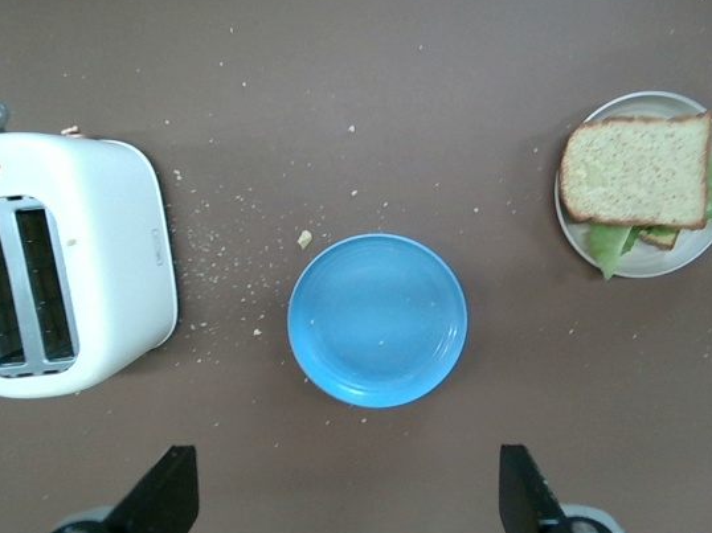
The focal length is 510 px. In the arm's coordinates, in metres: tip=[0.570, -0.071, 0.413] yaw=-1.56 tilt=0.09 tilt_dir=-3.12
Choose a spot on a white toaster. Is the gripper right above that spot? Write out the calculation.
White toaster: pixel (65, 290)
Going straight down, the gripper lands at: (373, 253)
Gap right in the picture ~ -0.248 m
Gap up in the picture ~ 0.001 m
Picture right, in the arm's axes = (cos(yaw), sin(yaw)) = (cos(-1.56), sin(-1.56)) = (0.011, -1.000)
Picture up, in the arm's axes = (-sin(yaw), cos(yaw)) = (1.000, 0.011)
Move = gap right * picture right + gap up * picture up = -0.248 * (0.011, -1.000) + 0.001 * (1.000, 0.011) = (-0.002, 0.248) m
Goal = tip + move = (0.570, -0.071) + (-0.002, 0.248) = (0.568, 0.177) m
Length of the move = sqrt((-0.002)**2 + 0.248**2) = 0.248 m
Lined up (within 0.02 m)? 0.248 >= 0.02, so no
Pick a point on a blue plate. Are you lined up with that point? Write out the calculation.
Blue plate: pixel (376, 312)
Going straight down, the gripper lands at: (373, 253)
Gap right in the picture ~ 0.002 m
Gap up in the picture ~ -0.069 m
Picture right, in the arm's axes = (cos(yaw), sin(yaw)) = (cos(-1.56), sin(-1.56)) = (0.011, -1.000)
Picture up, in the arm's axes = (-sin(yaw), cos(yaw)) = (1.000, 0.011)
Move = gap right * picture right + gap up * picture up = 0.002 * (0.011, -1.000) + (-0.069) * (1.000, 0.011) = (-0.069, -0.003) m
Goal = tip + move = (0.570, -0.071) + (-0.069, -0.003) = (0.501, -0.074) m
Length of the move = sqrt((-0.069)**2 + (-0.003)**2) = 0.069 m
Lined up (within 0.02 m)? 0.069 >= 0.02, so no
